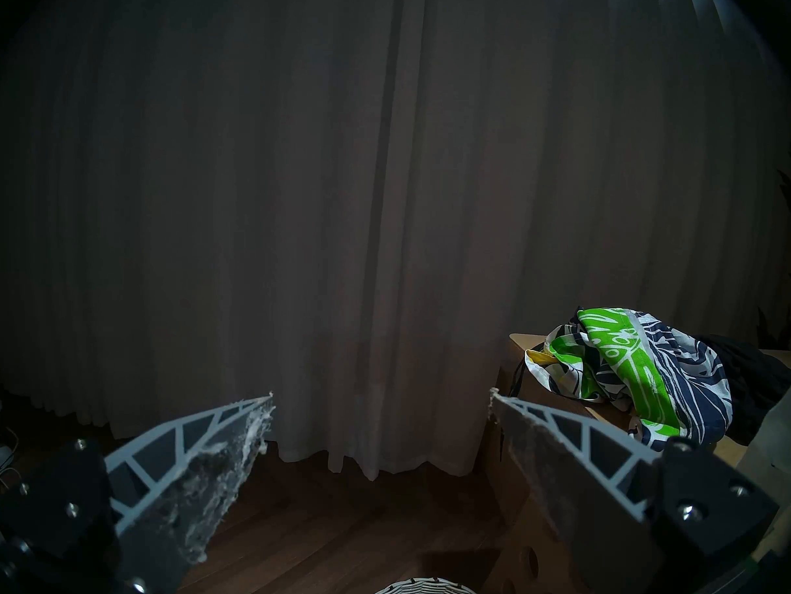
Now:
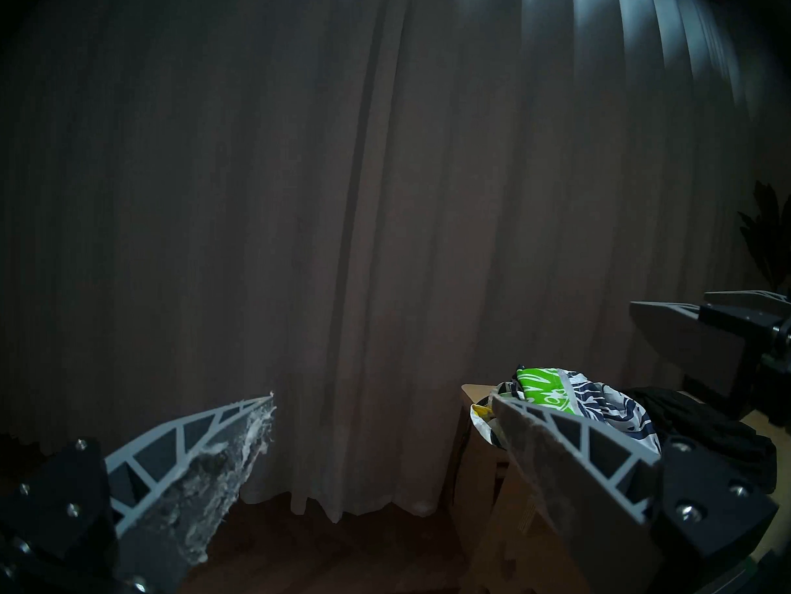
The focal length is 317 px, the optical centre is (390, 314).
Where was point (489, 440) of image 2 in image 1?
[547, 387]
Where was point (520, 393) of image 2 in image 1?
[583, 335]
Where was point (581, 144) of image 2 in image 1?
[623, 88]
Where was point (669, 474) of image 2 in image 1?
on the gripper
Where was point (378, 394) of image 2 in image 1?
[413, 353]
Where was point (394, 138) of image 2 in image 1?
[425, 81]
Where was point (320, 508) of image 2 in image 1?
[356, 466]
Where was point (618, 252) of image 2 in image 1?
[665, 203]
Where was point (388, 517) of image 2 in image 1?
[424, 476]
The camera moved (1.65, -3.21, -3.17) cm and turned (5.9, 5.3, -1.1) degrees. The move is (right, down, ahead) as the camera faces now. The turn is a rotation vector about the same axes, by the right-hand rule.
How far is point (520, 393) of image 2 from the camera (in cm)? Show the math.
In image 1: (583, 335)
Lens distortion: too large to triangulate
Depth ≈ 33.5 cm
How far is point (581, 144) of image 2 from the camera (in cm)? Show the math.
In image 1: (623, 88)
Lens distortion: too large to triangulate
Depth ≈ 103.7 cm
